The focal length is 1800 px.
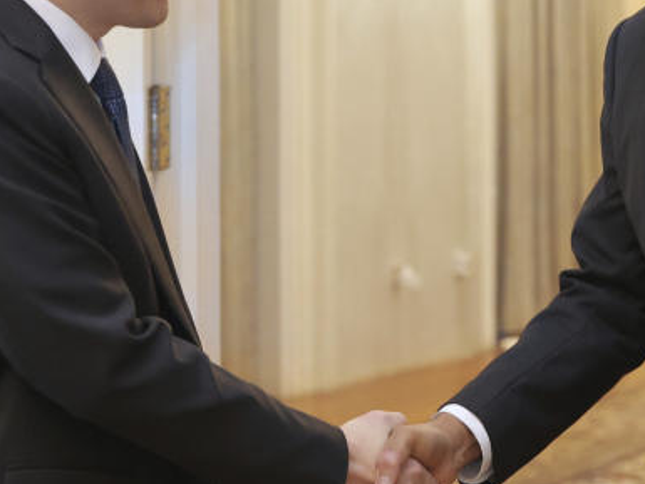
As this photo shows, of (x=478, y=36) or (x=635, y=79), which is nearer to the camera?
(x=635, y=79)

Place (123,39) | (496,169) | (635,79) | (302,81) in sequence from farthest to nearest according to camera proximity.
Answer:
(496,169), (302,81), (123,39), (635,79)

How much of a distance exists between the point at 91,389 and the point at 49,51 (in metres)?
0.35

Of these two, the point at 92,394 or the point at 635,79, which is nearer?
the point at 92,394

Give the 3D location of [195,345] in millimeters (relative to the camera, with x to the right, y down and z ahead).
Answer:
(-133, 109, 1920)

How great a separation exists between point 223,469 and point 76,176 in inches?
13.3

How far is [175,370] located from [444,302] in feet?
25.8

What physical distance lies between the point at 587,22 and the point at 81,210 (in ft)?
30.7

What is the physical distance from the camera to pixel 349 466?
2163 millimetres

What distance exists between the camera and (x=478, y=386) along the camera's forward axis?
241 centimetres

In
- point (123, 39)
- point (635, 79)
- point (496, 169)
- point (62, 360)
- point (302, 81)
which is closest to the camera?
point (62, 360)

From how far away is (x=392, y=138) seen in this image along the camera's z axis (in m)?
9.22

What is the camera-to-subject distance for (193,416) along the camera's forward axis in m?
1.85

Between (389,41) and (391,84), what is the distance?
22 cm

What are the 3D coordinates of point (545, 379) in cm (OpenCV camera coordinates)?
(29, 18, 238)

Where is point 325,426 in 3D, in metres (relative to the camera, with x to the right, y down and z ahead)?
(0.00, 0.21, 2.05)

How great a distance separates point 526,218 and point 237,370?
2653 millimetres

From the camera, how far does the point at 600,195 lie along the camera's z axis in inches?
92.5

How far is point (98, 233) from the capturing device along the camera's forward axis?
1847 mm

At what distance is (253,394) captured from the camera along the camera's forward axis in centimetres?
193

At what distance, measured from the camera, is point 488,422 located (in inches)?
93.3

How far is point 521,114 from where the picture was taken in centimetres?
1028
